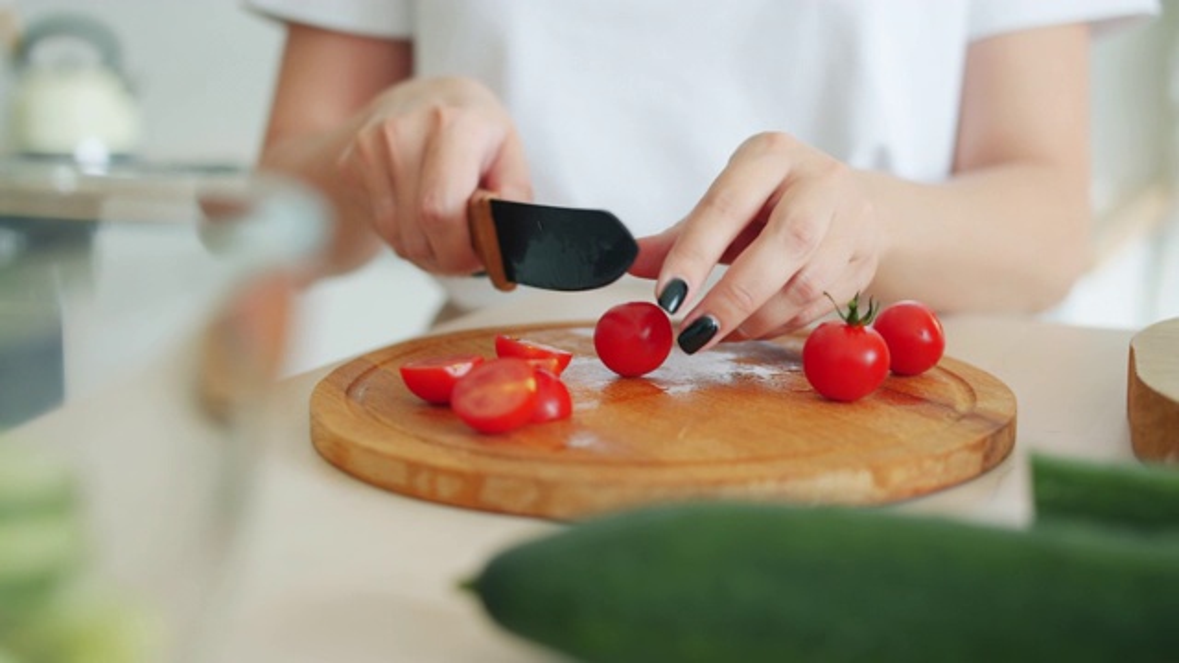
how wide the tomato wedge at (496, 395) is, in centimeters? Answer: 2.9 centimeters
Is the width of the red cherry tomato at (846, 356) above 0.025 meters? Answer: Yes
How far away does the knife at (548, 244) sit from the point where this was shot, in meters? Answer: 0.969 meters
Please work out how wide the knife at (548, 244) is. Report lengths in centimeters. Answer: 3.9 centimeters
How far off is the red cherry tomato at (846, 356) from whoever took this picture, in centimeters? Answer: 86.2 centimeters
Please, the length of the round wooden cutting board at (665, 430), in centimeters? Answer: 28.8 centimeters
